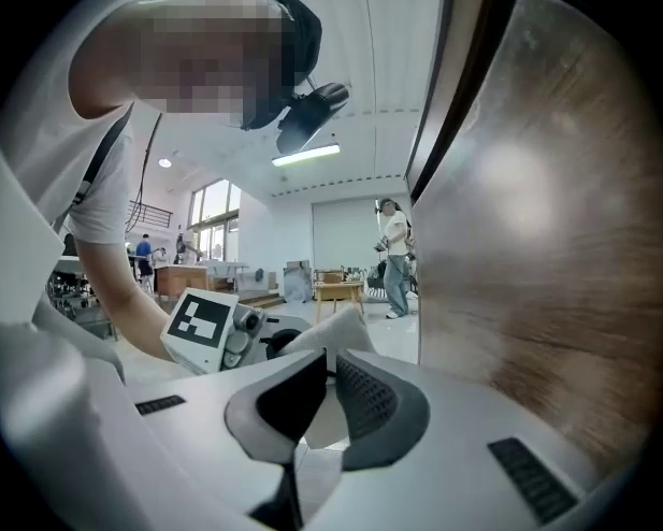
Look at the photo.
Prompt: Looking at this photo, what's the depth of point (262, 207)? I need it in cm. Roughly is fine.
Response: ~487cm

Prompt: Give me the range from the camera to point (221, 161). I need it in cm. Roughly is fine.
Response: ~277cm

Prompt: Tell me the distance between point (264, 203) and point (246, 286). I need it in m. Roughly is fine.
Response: ~2.61m

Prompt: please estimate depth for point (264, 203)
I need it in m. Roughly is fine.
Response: ~4.63m

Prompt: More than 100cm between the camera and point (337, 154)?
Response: Yes

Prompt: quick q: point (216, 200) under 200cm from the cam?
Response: No

